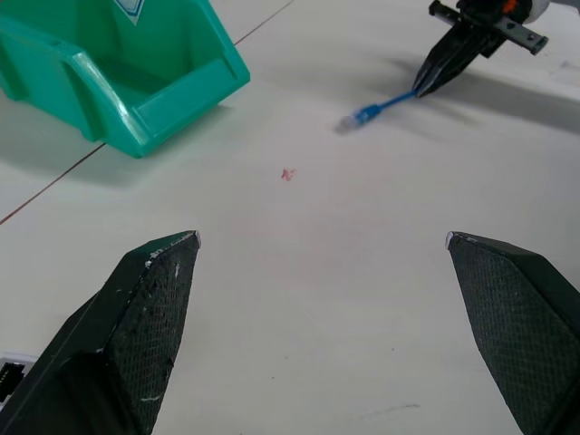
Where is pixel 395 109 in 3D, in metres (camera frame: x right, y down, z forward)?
(0.095, -0.099, 0.321)

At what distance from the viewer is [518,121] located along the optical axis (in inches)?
12.67

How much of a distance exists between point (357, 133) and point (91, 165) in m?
0.20

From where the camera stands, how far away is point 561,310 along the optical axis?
2.43 inches

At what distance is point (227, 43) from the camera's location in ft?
0.85

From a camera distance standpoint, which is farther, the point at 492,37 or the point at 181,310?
the point at 492,37

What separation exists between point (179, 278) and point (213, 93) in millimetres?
203

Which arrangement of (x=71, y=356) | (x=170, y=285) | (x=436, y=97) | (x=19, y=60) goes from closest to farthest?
1. (x=71, y=356)
2. (x=170, y=285)
3. (x=19, y=60)
4. (x=436, y=97)

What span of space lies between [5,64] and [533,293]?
332 mm

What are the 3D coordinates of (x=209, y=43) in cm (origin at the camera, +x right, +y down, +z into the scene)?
(-5.9, -12.9, 26.1)

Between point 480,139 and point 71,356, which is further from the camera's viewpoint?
point 480,139

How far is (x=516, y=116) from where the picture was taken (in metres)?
0.33

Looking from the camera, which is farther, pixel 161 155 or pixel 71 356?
pixel 161 155

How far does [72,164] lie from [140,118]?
6.7cm

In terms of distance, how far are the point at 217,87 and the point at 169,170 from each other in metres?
0.07

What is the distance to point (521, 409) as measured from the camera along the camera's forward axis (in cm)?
7.0

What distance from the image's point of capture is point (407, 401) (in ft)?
0.47

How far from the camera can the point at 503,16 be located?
0.954 feet

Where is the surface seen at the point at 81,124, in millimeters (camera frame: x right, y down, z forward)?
(-139, -63, 236)

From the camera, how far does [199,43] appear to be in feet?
0.87

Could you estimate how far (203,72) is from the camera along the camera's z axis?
0.834 ft

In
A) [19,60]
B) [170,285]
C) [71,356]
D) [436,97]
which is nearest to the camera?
[71,356]

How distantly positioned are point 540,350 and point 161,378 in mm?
74
